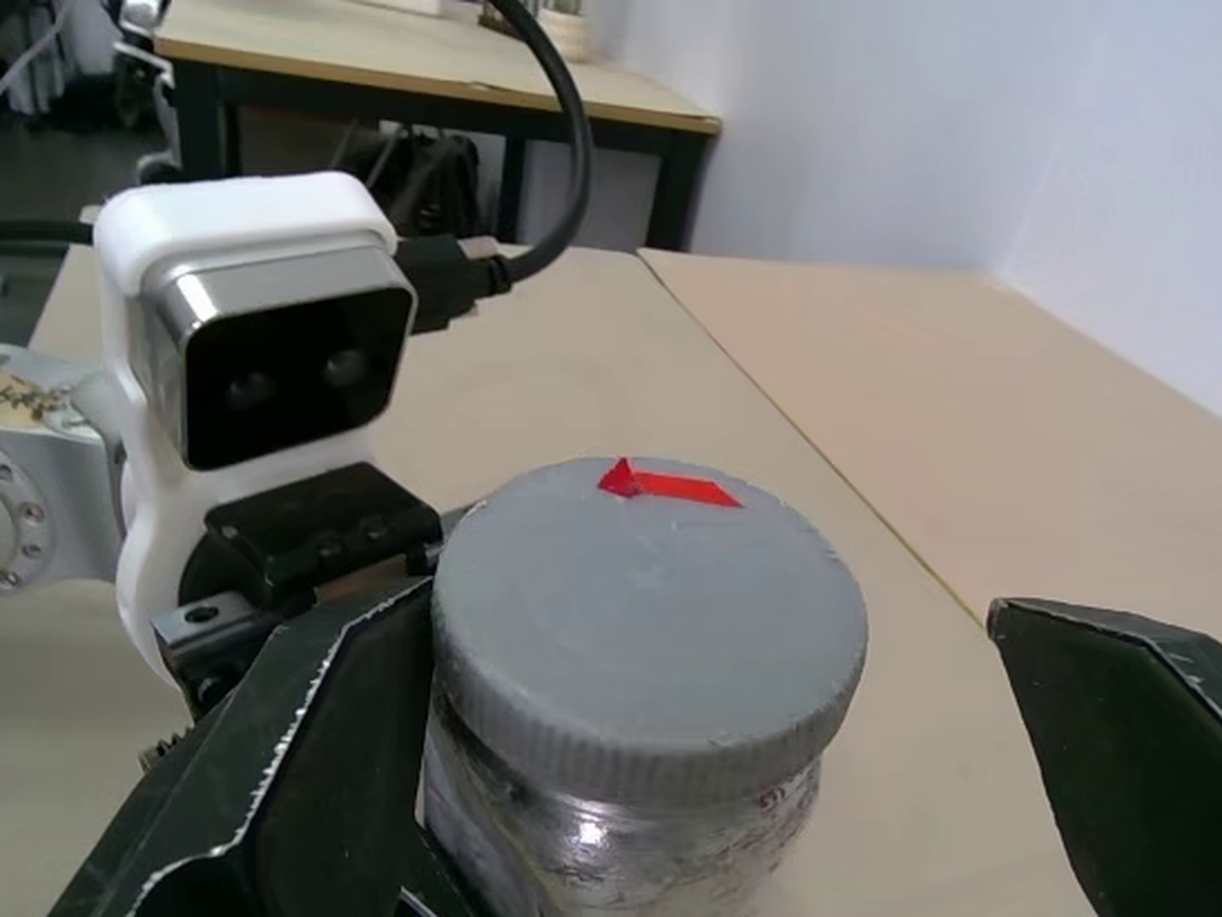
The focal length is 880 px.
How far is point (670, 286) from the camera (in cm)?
68.3
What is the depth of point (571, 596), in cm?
9.1
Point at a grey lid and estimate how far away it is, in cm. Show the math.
Location: (643, 648)
Endpoints: (435, 632), (866, 632)
Apparent size = 866 - 435 = 431 px
Actual size ≈ 4.6 cm
Depth = focal length · actual size / apparent size = 880 · 4.6 / 431 = 9.4 cm
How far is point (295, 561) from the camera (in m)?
0.155
